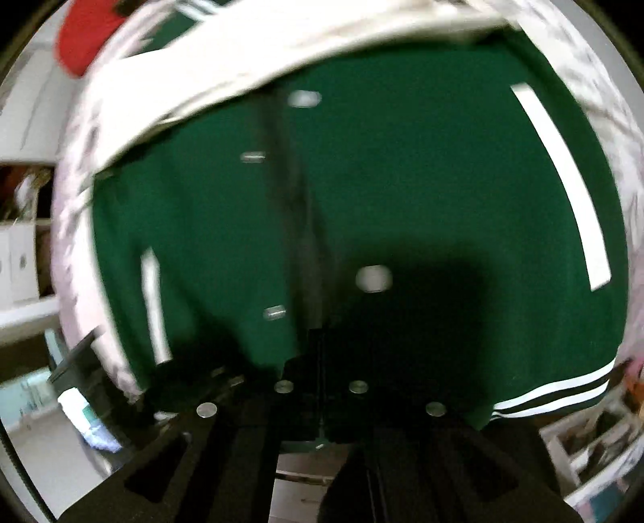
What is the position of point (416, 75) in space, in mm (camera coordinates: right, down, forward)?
(83, -163, 148)

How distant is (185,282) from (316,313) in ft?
0.471

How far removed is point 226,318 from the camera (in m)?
0.220

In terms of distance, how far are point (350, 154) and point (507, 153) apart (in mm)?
129

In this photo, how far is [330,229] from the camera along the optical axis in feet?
0.601

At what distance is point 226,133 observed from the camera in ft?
0.653

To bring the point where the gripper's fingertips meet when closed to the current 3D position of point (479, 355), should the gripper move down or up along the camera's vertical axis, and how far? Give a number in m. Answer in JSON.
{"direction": "down", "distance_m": 0.031}

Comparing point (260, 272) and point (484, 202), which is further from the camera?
point (260, 272)

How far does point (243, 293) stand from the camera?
211mm

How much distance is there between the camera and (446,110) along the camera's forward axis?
0.478 feet

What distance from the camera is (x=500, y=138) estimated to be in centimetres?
13.5

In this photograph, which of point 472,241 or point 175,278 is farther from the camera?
point 175,278

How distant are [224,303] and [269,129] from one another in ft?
0.533

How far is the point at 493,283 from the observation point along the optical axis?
15.1 cm

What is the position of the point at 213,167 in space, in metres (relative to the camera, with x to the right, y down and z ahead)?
(-0.098, -0.096, 0.206)

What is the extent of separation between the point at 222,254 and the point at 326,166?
118 mm

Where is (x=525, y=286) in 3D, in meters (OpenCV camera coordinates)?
(0.162, 0.013, 0.143)

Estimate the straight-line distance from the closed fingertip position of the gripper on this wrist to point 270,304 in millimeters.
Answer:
86

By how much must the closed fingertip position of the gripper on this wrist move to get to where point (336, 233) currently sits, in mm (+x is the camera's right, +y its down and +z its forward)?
(13, -64, 53)

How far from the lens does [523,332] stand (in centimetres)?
14.5

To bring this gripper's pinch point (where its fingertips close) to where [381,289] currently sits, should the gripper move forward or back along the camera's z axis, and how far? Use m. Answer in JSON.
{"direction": "forward", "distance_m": 0.049}

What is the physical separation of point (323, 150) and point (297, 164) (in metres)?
0.024

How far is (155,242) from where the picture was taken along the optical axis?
242 mm

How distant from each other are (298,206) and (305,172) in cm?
2.7
